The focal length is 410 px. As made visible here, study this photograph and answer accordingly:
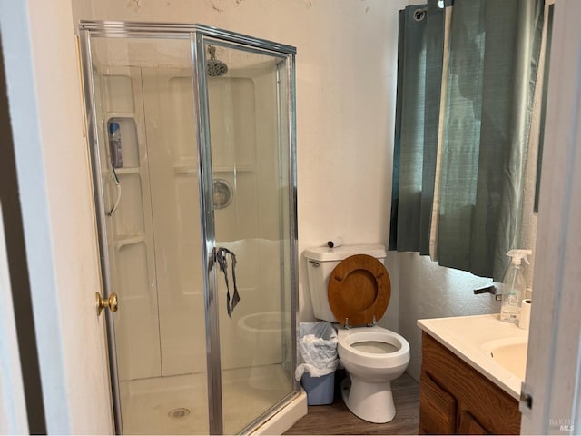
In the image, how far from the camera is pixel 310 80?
99.5 inches

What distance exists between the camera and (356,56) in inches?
101

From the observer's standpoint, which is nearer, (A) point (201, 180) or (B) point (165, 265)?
(A) point (201, 180)

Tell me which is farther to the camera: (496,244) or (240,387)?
(240,387)

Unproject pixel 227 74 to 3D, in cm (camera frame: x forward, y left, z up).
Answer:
(211, 32, 74)

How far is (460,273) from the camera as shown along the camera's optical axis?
2221 mm

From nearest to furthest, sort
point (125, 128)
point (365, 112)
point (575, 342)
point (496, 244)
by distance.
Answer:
point (575, 342)
point (496, 244)
point (125, 128)
point (365, 112)

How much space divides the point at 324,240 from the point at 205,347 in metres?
1.02

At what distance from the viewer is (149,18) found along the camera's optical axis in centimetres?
228

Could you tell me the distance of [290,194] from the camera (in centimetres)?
229

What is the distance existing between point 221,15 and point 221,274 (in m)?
1.47

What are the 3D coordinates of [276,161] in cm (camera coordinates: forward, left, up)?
(230, 8, 32)

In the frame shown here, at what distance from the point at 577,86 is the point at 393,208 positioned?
209 cm

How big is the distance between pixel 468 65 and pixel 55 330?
201cm

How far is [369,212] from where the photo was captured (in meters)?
2.74

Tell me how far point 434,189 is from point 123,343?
6.02ft

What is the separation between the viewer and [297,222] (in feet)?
7.77

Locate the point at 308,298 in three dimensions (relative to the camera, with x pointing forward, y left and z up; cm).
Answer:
(269, -12, -53)

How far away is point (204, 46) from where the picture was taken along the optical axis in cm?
184

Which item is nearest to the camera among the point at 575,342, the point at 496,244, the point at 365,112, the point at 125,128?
the point at 575,342

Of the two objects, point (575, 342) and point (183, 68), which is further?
point (183, 68)

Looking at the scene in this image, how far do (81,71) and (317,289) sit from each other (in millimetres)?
1690

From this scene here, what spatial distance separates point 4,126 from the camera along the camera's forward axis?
0.53 meters
